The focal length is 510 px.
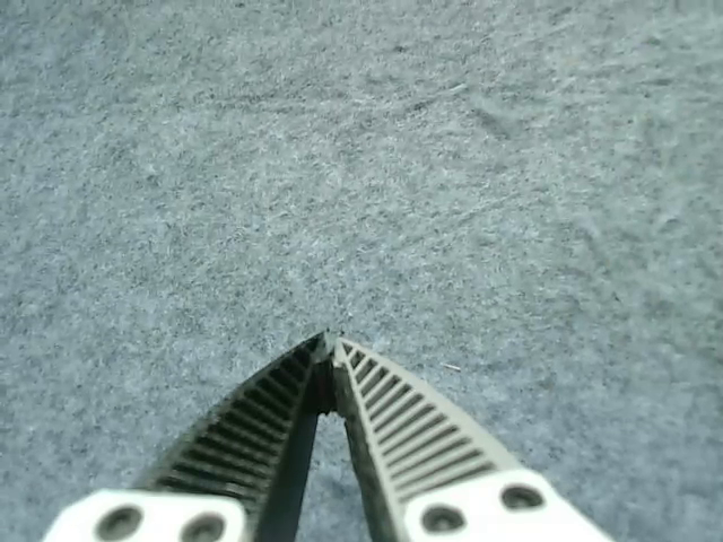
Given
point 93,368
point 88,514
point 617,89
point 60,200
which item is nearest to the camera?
point 88,514

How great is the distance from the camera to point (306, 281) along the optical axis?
173 mm

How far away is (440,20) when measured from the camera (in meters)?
0.189

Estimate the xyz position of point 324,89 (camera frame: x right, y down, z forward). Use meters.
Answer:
(-0.014, -0.069, 0.195)

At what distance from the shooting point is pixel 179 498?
7.5 cm

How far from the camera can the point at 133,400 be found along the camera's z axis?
0.178 m

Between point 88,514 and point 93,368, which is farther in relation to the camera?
point 93,368

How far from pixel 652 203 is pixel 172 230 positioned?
0.538 ft

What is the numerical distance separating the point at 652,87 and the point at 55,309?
0.226 meters

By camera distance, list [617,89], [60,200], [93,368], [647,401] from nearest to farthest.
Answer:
[647,401], [617,89], [93,368], [60,200]

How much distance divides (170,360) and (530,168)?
0.138 metres

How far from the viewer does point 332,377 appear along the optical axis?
0.123m

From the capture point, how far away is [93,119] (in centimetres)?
22.7

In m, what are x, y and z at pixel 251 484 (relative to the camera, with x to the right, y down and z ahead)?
(-0.018, 0.035, 0.082)

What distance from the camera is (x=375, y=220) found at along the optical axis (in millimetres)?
172

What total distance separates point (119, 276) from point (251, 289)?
2.25 inches

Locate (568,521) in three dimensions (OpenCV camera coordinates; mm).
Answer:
(28, 34, 70)

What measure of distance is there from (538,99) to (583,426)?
10.3cm

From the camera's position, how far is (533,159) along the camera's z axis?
0.535 feet

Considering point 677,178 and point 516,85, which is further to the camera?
point 516,85

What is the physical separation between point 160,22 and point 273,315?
0.154 m

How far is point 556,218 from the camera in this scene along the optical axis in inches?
6.13

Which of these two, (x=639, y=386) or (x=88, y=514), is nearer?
(x=88, y=514)
